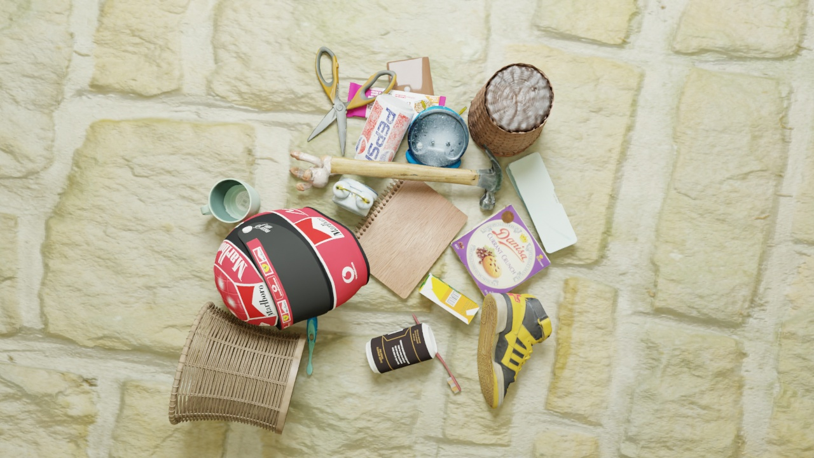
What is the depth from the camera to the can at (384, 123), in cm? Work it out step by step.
Edge pixels: (396, 97), (365, 160)
True size across the view ≈ 13.6 cm
Size in the image = √((396 − 365)² + (160 − 97)²) = 70 px
Focal length ≈ 580 px
Distance = focal length × true size / size in the image = 580 × 13.6 / 70 = 112.7 cm
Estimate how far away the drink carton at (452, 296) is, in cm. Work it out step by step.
Edge pixels: (424, 281), (475, 315)
True size across the view ≈ 12.2 cm
Size in the image = √((475 − 424)² + (315 − 281)²) = 61 px
Distance = focal length × true size / size in the image = 580 × 12.2 / 61 = 116.0 cm
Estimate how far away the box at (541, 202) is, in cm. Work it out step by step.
Edge pixels: (520, 158), (561, 249)
True size across the view ≈ 19.8 cm
Size in the image = √((561 − 520)² + (249 − 158)²) = 100 px
Distance = focal length × true size / size in the image = 580 × 19.8 / 100 = 114.8 cm
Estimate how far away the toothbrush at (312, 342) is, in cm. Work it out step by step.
Edge pixels: (312, 317), (311, 374)
True size across the view ≈ 11.6 cm
Size in the image = √((312 − 311)² + (374 − 317)²) = 57 px
Distance = focal length × true size / size in the image = 580 × 11.6 / 57 = 118.0 cm
